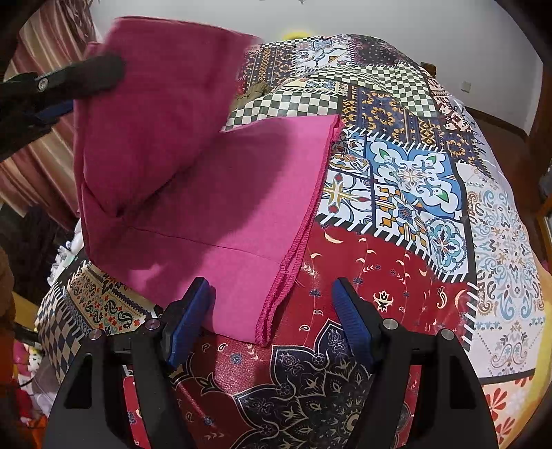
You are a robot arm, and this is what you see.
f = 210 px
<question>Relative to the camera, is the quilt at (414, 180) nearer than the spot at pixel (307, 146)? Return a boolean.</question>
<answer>False</answer>
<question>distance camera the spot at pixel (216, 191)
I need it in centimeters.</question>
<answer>15.5 centimeters.</answer>
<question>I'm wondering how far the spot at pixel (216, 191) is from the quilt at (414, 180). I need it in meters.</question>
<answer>0.234 meters.</answer>
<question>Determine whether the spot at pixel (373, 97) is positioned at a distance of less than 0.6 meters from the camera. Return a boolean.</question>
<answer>True</answer>
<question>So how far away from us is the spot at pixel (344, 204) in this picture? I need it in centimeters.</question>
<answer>16.2 centimeters.</answer>
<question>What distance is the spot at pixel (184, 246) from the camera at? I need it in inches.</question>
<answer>5.1 inches.</answer>
